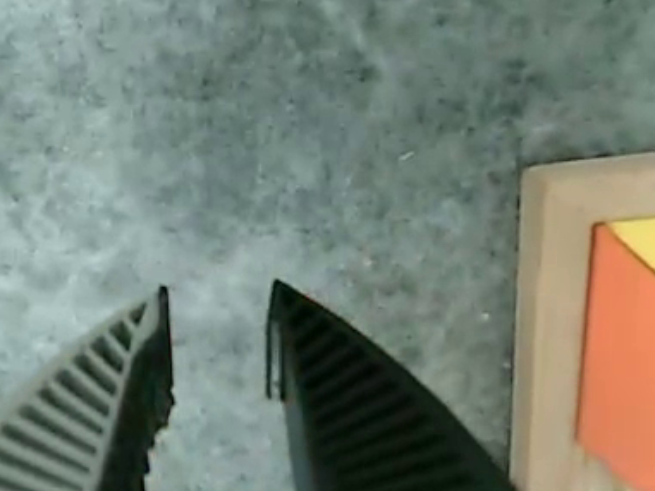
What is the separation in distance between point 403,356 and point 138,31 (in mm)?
83

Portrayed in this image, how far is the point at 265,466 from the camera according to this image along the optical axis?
16.9cm

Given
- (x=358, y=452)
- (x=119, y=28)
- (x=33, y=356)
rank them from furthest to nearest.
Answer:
(x=33, y=356) → (x=119, y=28) → (x=358, y=452)

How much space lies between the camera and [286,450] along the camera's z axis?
0.168 m

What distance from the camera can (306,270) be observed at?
151 millimetres

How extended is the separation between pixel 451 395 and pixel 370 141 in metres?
0.059

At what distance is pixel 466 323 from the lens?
161 mm

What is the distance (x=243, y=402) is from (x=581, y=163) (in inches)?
3.19

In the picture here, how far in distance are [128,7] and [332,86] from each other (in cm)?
3.8

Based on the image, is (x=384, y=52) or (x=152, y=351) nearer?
(x=152, y=351)

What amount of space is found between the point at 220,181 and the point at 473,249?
0.051m

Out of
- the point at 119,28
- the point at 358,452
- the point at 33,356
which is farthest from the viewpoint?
the point at 33,356

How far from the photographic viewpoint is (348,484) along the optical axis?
0.089 meters

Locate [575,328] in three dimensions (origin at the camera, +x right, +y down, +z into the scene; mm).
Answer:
(47, 16, 156)

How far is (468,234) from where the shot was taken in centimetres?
15.3

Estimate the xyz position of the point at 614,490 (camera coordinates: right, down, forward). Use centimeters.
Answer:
(6.1, 5.2, 17.6)

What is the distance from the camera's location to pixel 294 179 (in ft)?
0.470

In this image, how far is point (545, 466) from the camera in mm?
169

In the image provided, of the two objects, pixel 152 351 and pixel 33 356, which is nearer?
pixel 152 351

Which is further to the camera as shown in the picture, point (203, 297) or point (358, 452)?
point (203, 297)

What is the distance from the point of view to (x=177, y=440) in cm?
16.3

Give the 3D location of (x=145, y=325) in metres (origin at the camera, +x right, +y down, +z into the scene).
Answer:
(-0.027, 0.012, 0.115)
